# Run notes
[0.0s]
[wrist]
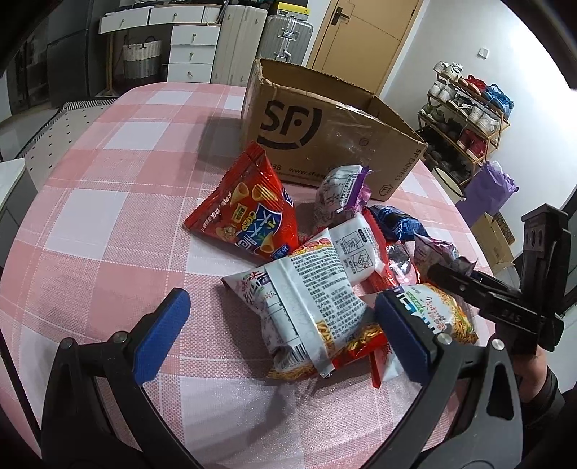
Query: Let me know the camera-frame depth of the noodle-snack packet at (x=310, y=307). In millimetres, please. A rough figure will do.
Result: 126 mm
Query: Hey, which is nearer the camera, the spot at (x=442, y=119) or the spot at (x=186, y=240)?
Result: The spot at (x=186, y=240)
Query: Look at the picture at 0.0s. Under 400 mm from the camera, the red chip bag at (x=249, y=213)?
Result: Yep
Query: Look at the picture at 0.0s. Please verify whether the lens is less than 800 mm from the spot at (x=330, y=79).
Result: Yep
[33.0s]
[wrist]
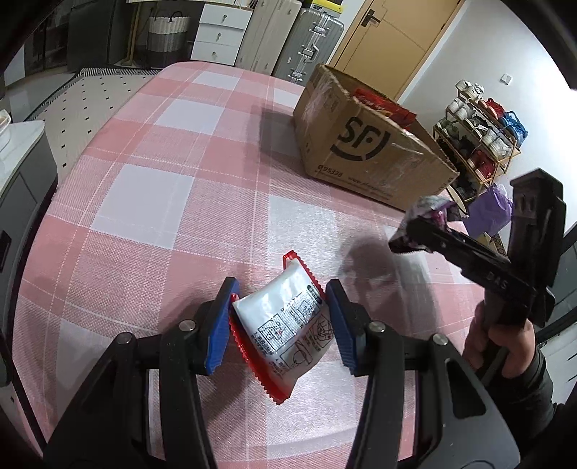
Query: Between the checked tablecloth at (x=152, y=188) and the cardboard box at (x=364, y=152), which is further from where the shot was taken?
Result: The cardboard box
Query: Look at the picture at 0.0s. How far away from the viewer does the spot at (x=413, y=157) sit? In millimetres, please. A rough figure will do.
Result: 269 mm
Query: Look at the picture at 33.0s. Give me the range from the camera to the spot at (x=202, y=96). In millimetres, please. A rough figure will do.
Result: 322 mm
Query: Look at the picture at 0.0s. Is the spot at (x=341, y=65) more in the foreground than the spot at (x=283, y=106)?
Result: Nope
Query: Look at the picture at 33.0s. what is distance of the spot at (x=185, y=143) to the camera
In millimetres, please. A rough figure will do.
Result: 241 mm
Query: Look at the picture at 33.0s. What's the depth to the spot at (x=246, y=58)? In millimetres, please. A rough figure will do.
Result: 1561 mm
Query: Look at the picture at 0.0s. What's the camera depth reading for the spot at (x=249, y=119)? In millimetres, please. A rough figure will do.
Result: 218 mm
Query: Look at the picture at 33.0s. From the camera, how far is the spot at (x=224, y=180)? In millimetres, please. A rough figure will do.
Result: 231 mm
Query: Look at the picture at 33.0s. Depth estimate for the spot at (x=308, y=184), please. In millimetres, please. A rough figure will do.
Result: 279 mm
